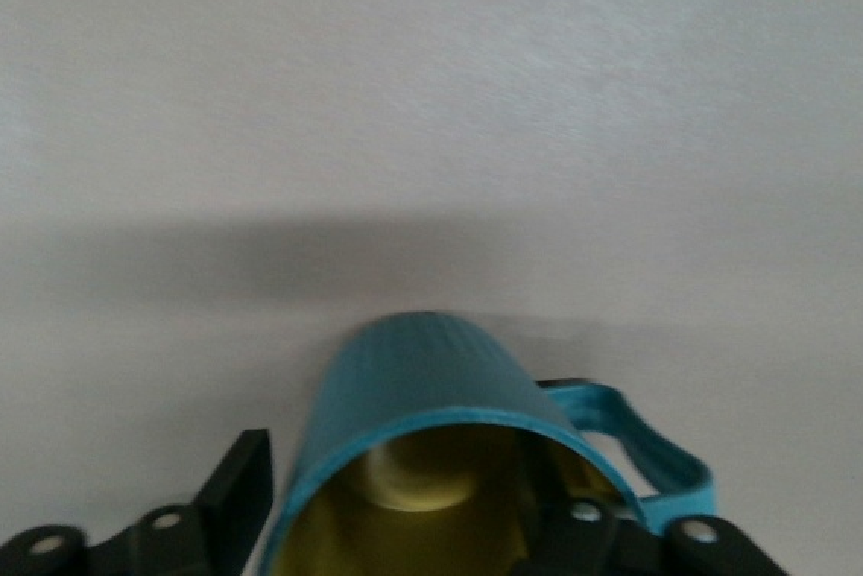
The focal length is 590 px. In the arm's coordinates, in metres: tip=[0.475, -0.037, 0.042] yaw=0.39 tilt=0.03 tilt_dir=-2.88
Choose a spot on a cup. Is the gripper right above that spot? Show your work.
Cup: pixel (427, 388)
Going straight down, the gripper lands at: (402, 392)
Error right in the picture ≈ 0.010 m
Error up in the picture ≈ 0.027 m
Picture right, in the arm's axes = (cos(yaw), sin(yaw)) = (cos(0.39), sin(0.39)) = (0.925, 0.380)
Picture up, in the arm's axes = (-sin(yaw), cos(yaw)) = (-0.380, 0.925)
Move = error right × picture right + error up × picture up = 0.010 × (0.925, 0.380) + 0.027 × (-0.380, 0.925) = (-0.001, 0.029) m
Target = tip + move = (0.475, -0.037) + (-0.001, 0.029) = (0.474, -0.008) m
Length of the move = √((-0.001)² + 0.029²) = 0.029 m
Lined up (within 0.02 m)? 0.029 ≥ 0.02, so no
